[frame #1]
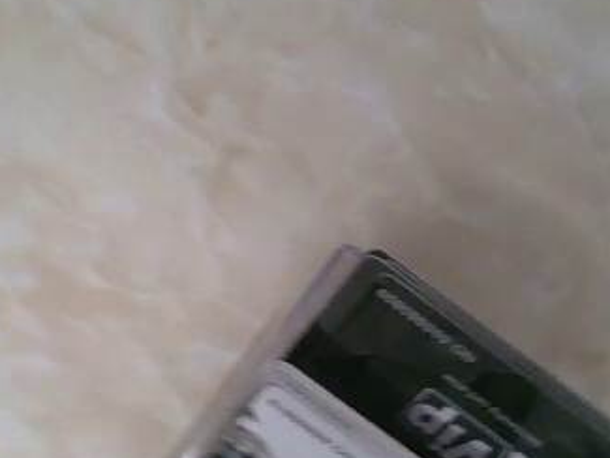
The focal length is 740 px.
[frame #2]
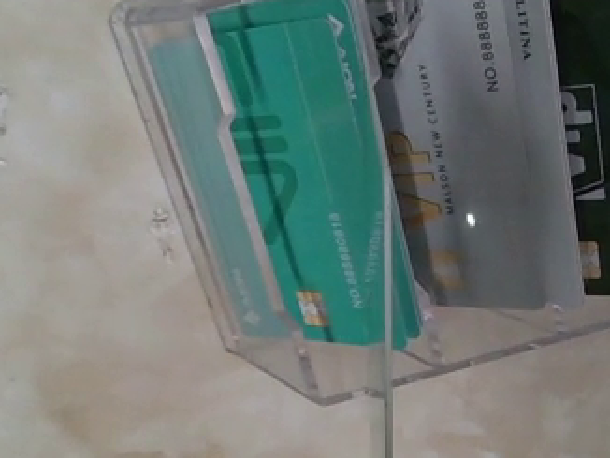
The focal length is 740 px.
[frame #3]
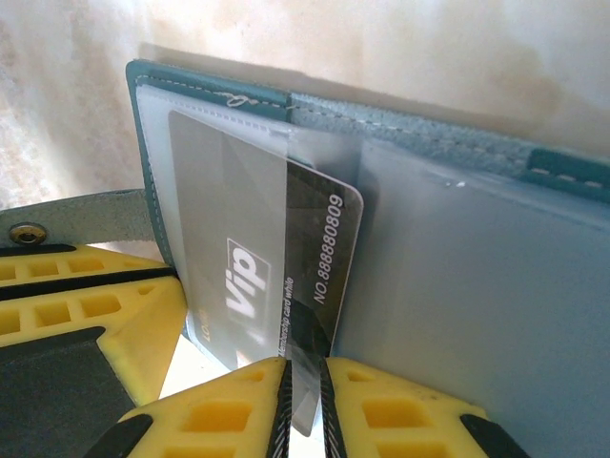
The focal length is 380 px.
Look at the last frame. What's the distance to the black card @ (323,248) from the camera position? About 7.4 cm.
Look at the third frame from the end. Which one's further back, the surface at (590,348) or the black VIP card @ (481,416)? The surface at (590,348).
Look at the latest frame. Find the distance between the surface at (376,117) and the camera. About 6.4 cm.
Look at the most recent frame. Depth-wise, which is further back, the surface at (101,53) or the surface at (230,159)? The surface at (101,53).
